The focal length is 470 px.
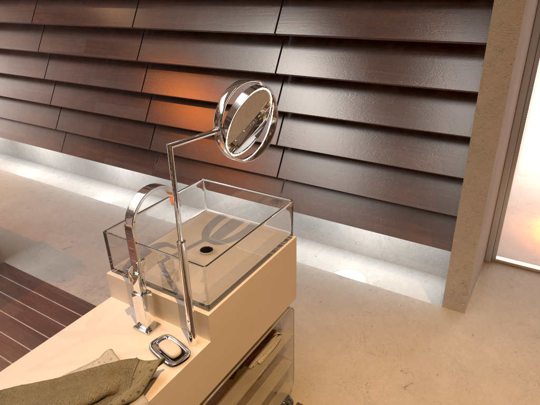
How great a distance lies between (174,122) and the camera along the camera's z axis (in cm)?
288

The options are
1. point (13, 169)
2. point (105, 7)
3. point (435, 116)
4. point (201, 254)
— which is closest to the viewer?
point (201, 254)

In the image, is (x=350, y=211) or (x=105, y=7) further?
(x=105, y=7)

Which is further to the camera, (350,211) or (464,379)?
(350,211)

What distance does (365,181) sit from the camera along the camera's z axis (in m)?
2.37

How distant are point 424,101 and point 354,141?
0.38 m

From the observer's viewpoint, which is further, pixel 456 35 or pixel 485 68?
pixel 456 35

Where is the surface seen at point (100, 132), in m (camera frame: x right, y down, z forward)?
(-1.20, -0.50, 3.32)

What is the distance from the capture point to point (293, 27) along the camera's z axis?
7.32 ft

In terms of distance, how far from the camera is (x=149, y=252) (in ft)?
3.73

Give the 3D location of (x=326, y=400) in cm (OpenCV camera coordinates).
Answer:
(21, 72, 170)

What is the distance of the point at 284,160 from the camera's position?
8.52 ft

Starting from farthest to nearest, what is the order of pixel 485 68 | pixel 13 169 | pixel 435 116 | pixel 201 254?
pixel 13 169
pixel 435 116
pixel 485 68
pixel 201 254

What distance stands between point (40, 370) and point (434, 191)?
5.85 feet

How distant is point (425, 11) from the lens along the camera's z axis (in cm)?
194

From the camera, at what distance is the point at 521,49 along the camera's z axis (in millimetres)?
1775

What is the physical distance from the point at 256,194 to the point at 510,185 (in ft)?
4.99

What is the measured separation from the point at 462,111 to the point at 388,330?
997mm

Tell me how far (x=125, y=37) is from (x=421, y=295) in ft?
7.55

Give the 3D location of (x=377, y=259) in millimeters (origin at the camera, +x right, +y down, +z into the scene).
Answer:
(615, 326, 2669)

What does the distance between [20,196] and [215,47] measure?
1911 mm

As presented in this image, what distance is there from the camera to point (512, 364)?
6.05ft

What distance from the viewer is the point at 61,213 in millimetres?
3128
